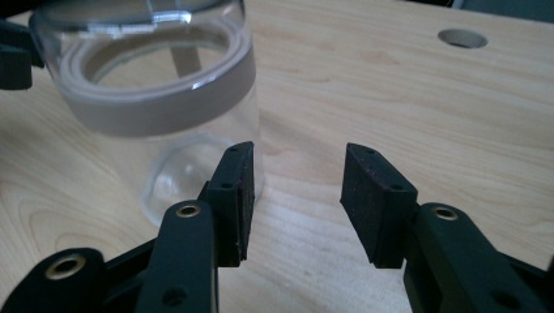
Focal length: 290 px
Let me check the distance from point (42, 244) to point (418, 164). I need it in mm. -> 232 mm
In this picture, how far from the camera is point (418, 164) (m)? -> 0.188 m
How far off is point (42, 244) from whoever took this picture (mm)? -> 158 mm
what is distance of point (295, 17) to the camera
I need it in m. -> 0.364 m
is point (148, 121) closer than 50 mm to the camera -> no
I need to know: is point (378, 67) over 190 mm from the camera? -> yes
